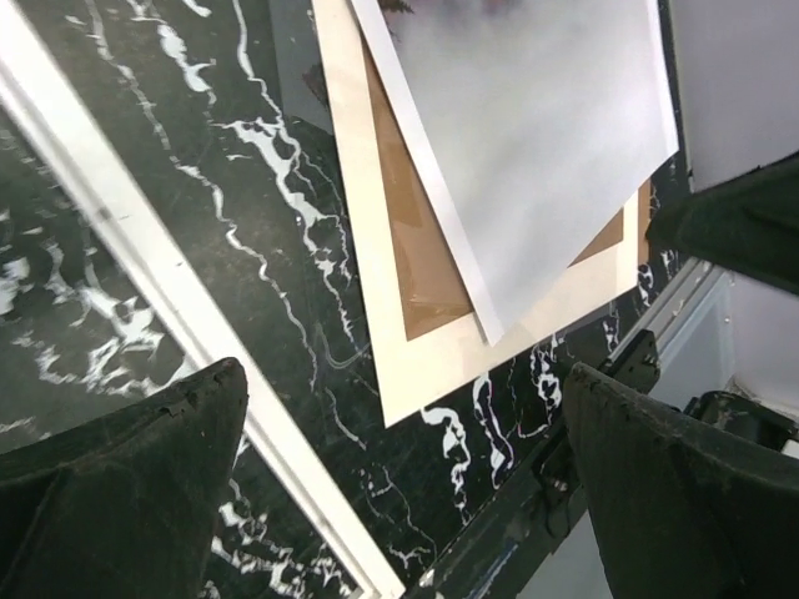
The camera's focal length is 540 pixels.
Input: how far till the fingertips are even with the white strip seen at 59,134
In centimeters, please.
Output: 9.7 cm
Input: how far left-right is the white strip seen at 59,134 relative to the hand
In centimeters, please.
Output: left 13.1 cm
